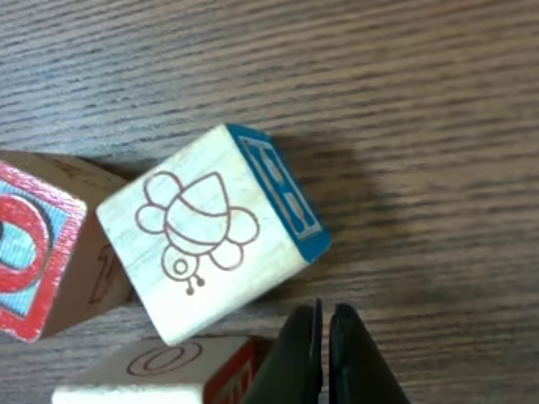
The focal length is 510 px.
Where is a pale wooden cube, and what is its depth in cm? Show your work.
Location: (212, 226)
Opposite edges: (168, 159), (253, 298)
Size in the image = √((253 − 168)² + (298 − 159)²) = 163 px
True size ≈ 2.9 cm
Depth = focal length × true size / size in the image = 510 × 2.9 / 163 = 9.1 cm
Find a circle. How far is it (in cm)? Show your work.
Location: (160, 360)
Opposite edges: (129, 364), (199, 354)
Size in the image = √((199 − 129)² + (364 − 354)²) = 71 px
True size ≈ 1.4 cm
Depth = focal length × true size / size in the image = 510 × 1.4 / 71 = 10.1 cm
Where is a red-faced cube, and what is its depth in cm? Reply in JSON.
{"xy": [21, 262], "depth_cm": 9.7}
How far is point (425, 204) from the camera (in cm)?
11.4
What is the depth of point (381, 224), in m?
0.12
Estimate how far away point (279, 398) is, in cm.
6.0
